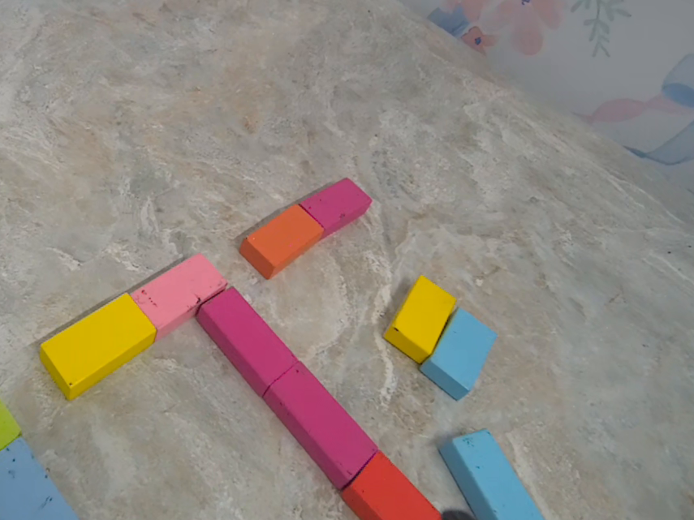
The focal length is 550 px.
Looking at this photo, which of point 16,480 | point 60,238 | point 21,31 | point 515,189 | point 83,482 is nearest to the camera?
point 16,480

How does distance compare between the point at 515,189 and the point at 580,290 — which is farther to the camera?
the point at 515,189

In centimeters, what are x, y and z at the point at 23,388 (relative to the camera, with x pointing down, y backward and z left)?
(6.7, -26.2, 17.1)

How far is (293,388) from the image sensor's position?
0.32m

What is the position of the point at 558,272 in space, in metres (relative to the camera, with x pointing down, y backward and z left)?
(0.007, -0.515, -0.159)

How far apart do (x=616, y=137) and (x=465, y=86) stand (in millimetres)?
197

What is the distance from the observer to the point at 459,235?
0.50 meters

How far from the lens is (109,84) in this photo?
0.43m

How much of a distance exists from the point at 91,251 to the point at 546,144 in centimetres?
48.3

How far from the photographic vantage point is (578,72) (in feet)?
2.40

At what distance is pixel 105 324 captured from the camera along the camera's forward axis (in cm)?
29.0

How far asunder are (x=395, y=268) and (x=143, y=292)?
0.653 feet

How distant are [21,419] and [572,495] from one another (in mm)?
320

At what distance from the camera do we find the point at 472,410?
390 mm

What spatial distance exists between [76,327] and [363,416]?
6.96 inches

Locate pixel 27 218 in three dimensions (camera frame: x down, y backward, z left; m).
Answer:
(-0.025, -0.323, 0.211)

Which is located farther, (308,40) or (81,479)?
(308,40)

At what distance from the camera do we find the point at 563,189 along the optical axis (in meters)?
0.60

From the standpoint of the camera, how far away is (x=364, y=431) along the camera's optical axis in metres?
0.33

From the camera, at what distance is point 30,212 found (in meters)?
0.33

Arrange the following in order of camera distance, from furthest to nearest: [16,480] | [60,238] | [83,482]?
[60,238]
[83,482]
[16,480]

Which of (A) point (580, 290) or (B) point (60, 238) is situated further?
(A) point (580, 290)

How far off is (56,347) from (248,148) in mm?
244
